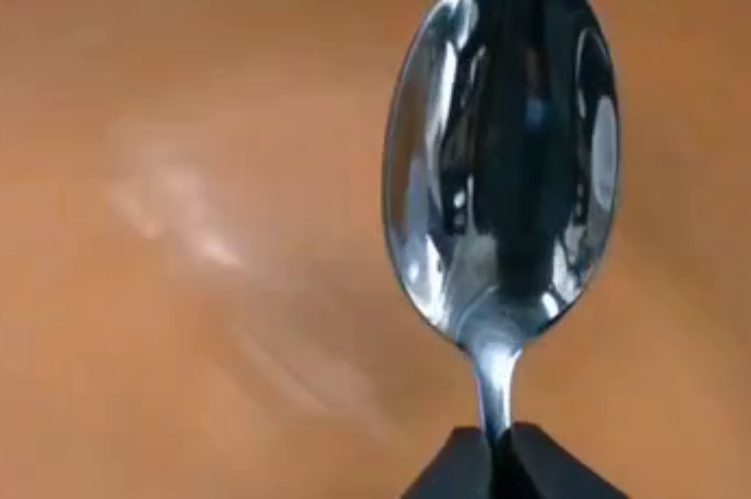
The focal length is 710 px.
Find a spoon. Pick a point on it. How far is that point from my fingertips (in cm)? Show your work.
Where the fingertips would meet: pixel (499, 458), depth: about 10.9 cm
Spoon: pixel (500, 150), depth: about 9.6 cm
Ahead = object depth - fingertip depth = 9.6 - 10.9 = -1.3 cm
Right of the fingertips: about -0.1 cm
Down from the fingertips: about -4.4 cm
Total distance = sqrt(ahead^2 + right^2 + down^2) = sqrt((-1.3)^2 + (-0.1)^2 + (-4.4)^2) = 4.6 cm
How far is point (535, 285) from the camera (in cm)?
10.1
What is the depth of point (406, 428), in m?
0.13
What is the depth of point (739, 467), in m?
0.12
